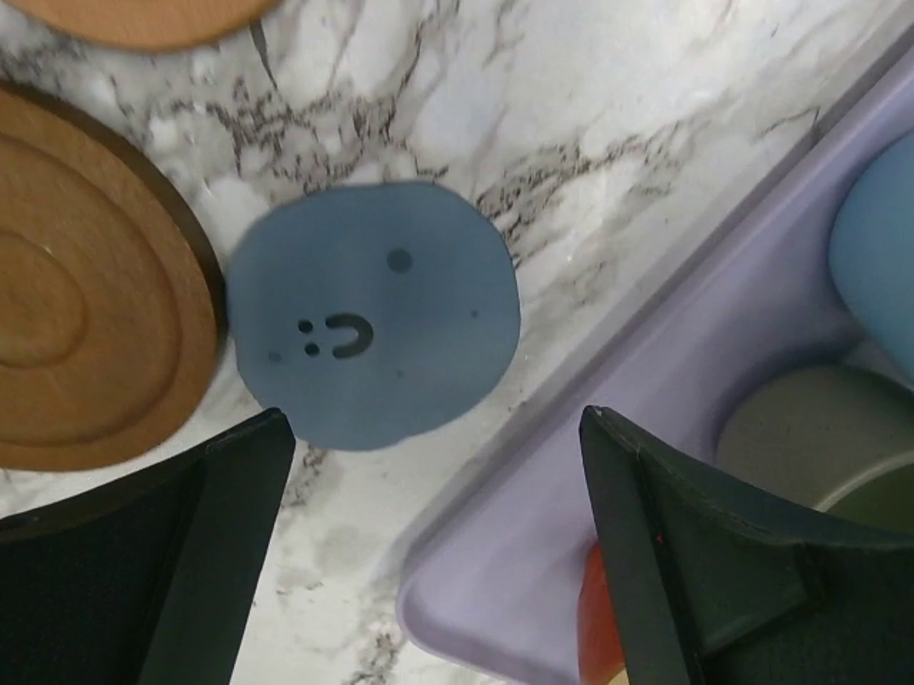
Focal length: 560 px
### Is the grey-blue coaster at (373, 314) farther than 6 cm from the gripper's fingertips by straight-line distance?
Nope.

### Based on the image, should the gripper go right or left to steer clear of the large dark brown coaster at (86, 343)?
Right.

